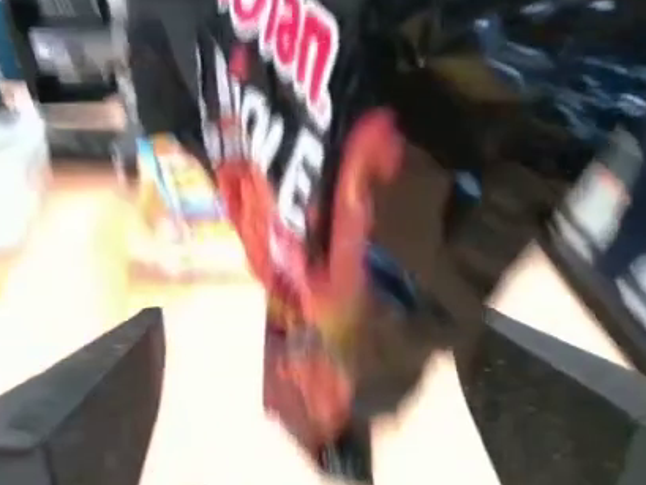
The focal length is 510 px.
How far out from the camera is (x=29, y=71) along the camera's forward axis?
18.2 centimetres

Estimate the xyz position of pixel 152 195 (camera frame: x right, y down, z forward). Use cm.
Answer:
(-14.6, -4.1, 42.8)

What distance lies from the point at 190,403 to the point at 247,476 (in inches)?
2.36

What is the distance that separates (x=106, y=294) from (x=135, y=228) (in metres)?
0.06

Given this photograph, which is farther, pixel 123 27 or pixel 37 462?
pixel 123 27

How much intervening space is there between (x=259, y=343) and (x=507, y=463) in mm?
296

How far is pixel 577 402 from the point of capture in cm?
7.4

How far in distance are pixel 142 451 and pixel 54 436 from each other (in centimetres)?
3.5

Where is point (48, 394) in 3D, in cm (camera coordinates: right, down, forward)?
(-3.7, 2.0, 6.4)

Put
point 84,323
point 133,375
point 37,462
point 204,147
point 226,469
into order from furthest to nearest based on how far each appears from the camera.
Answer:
point 84,323 → point 226,469 → point 204,147 → point 133,375 → point 37,462

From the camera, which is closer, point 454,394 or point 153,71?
point 153,71

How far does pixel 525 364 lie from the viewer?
0.09 meters

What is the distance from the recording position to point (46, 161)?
47.8 centimetres

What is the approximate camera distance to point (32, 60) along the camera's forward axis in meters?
0.18

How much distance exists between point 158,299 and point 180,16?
26.5cm

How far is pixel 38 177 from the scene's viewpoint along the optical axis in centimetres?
43.9

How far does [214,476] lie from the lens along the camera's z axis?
286mm

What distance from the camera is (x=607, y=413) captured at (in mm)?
70

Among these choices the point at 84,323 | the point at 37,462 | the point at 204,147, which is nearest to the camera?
the point at 37,462

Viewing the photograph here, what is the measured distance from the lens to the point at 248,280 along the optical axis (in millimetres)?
427

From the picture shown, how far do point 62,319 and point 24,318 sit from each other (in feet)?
0.09

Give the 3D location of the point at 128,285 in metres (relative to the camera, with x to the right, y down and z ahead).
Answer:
(-0.155, 0.034, 0.395)

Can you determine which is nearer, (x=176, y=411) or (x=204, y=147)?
(x=204, y=147)
